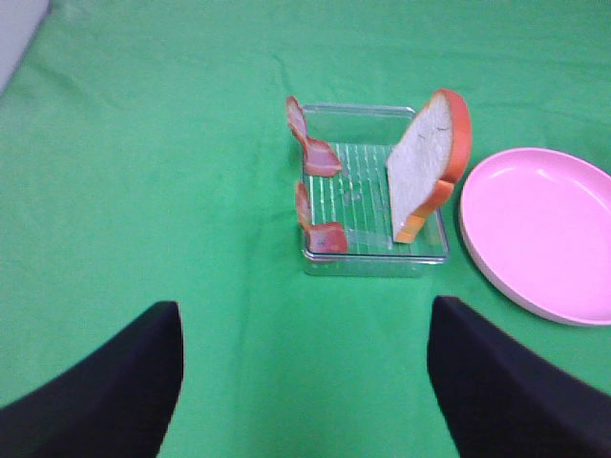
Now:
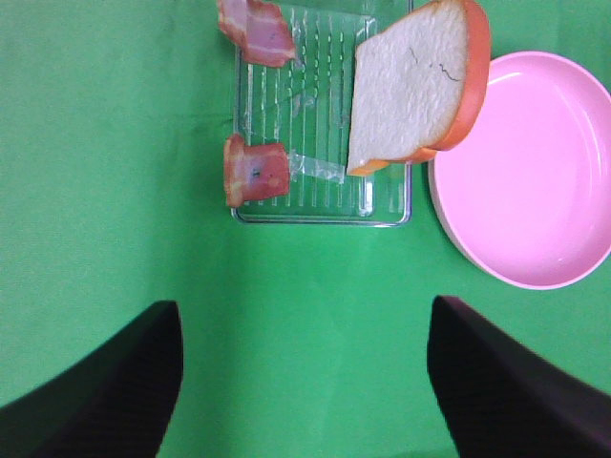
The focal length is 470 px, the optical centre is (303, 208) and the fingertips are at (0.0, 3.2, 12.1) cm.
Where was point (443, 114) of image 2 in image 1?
[445, 150]
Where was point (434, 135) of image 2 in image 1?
[443, 166]
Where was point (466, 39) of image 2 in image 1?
[448, 105]
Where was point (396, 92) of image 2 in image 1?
[415, 164]
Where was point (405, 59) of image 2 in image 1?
[417, 143]
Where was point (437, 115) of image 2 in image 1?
[442, 154]
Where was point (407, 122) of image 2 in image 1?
[425, 174]
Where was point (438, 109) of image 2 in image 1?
[441, 151]
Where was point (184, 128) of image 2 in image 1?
[265, 216]
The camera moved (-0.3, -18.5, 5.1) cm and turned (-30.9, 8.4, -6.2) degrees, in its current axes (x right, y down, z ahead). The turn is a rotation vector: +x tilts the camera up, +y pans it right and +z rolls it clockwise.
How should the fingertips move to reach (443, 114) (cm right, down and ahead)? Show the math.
Match in image 1: (445, 150)
Lens distortion: small
Corrected for the turn = (445, 150) rotated by (30.9, -8.4, 6.2) degrees = (418, -132)
Shift in y = -132 - 114 = -246 px
Pixels from centre = -132 - 208 = -340 px
Depth = (focal length * move down - pixels from centre * move ahead) / shift = (470 * (-18.5) - (-340) * 5.1) / (-246) = (-8695 - (-1734)) / (-246) = -6961 / (-246) = 28.3 cm
Right of the camera = (x - centre x) * depth / focal length = (443 - 303) * 28.3 / 470 = 8.4 cm
Down from the camera = (y - centre y) * depth / focal length = (114 - 208) * 28.3 / 470 = -5.7 cm
From the fingertips = (right, down, depth) - fingertips = (8.4, -5.7, 28.3) - (0.0, 3.2, 12.1) = (8.4, -8.9, 16.2) cm
Between the fingers? no
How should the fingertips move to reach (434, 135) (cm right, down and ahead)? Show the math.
Match in image 1: (443, 166)
Lens distortion: small
Corrected for the turn = (443, 166) rotated by (30.9, -8.4, 6.2) degrees = (411, -109)
Shift in y = -109 - 135 = -244 px
Pixels from centre = -109 - 208 = -317 px
Depth = (focal length * move down - pixels from centre * move ahead) / shift = (470 * (-18.5) - (-317) * 5.1) / (-244) = (-8695 - (-1616.7)) / (-244) = -7078.3 / (-244) = 29.0 cm
Right of the camera = (x - centre x) * depth / focal length = (434 - 303) * 29.0 / 470 = 8.1 cm
Down from the camera = (y - centre y) * depth / focal length = (135 - 208) * 29.0 / 470 = -4.5 cm
From the fingertips = (right, down, depth) - fingertips = (8.1, -4.5, 29.0) - (0.0, 3.2, 12.1) = (8.1, -7.7, 16.9) cm
Between the fingers? no
